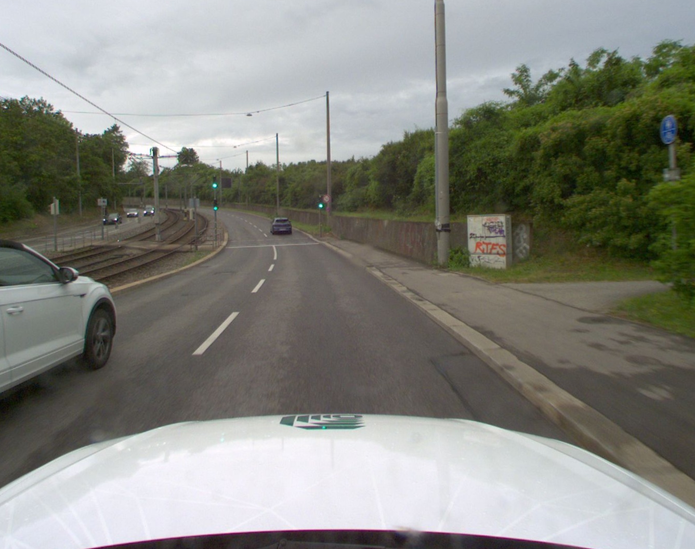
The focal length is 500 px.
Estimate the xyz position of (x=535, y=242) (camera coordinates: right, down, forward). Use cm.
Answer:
(531, -97, 1476)

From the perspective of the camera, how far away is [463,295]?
968 centimetres

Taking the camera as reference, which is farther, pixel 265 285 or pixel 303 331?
pixel 265 285

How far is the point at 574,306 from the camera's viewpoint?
796 centimetres

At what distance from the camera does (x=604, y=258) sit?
43.9 feet

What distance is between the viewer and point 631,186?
40.0 feet

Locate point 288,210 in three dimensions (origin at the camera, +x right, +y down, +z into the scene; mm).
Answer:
(-7621, -8132, 63087)

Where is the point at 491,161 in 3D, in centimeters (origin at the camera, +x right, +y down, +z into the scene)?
(465, -368, 1653)

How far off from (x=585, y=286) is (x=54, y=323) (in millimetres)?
9175

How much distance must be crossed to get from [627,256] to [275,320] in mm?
9697

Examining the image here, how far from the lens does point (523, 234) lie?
14.7 m

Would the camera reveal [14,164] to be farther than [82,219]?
No

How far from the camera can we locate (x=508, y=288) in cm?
1020

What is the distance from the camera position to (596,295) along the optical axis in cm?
894

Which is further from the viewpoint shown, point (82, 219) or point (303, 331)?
point (82, 219)

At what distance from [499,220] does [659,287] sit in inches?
248

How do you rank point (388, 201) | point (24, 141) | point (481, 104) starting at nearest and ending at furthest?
1. point (481, 104)
2. point (388, 201)
3. point (24, 141)

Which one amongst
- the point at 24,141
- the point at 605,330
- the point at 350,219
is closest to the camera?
the point at 605,330

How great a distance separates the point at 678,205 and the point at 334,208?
136 ft

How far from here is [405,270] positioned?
48.9 ft

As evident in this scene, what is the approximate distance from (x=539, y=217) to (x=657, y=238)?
25.3 ft

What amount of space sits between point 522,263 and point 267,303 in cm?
754

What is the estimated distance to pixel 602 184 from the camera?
1312cm
